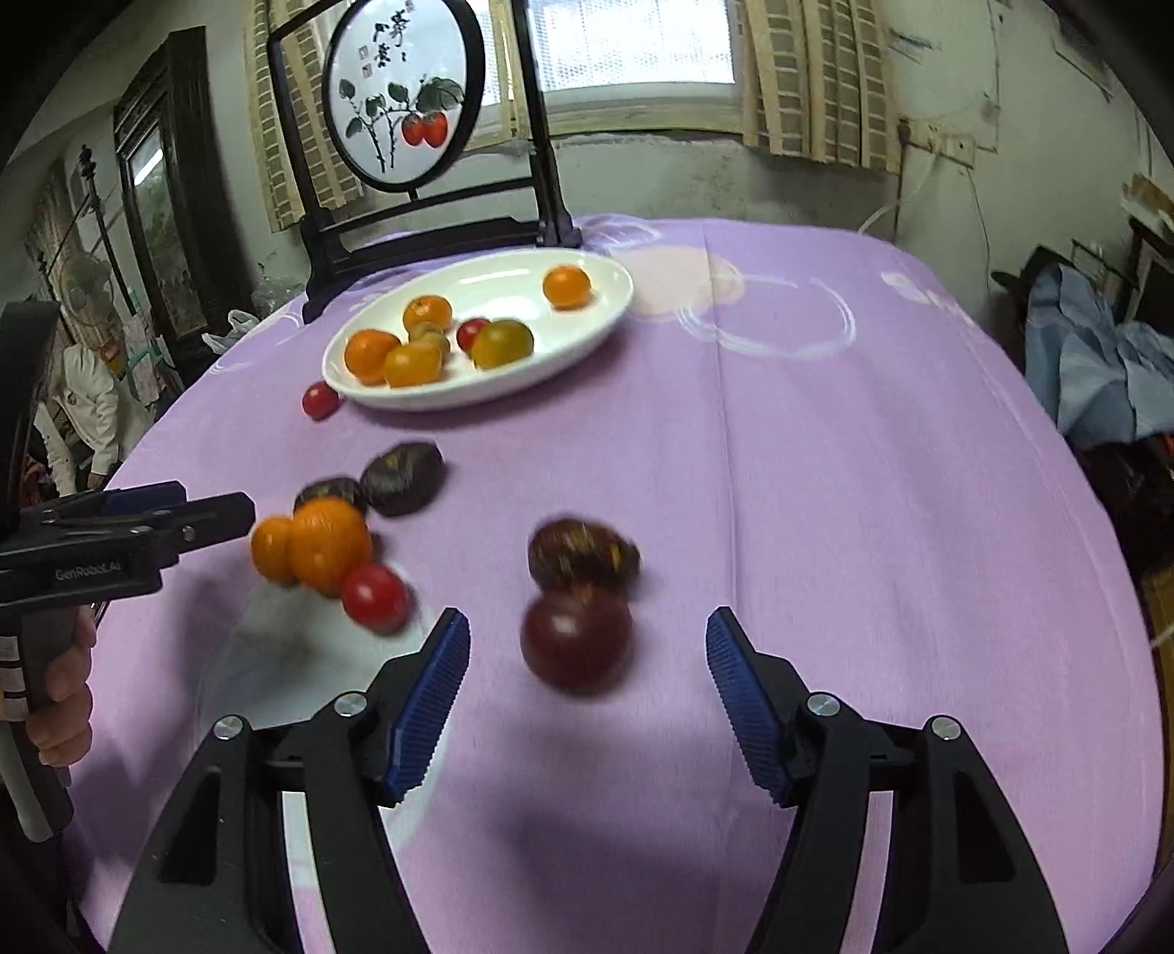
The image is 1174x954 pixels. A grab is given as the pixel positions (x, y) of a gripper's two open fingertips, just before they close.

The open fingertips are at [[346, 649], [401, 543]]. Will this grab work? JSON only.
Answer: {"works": true}

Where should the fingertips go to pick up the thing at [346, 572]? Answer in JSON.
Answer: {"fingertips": [[306, 611], [370, 509]]}

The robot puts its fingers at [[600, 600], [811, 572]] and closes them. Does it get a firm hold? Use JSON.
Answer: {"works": false, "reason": "finger_hits_object"}

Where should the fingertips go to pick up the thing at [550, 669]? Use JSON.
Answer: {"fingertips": [[508, 610], [666, 625]]}

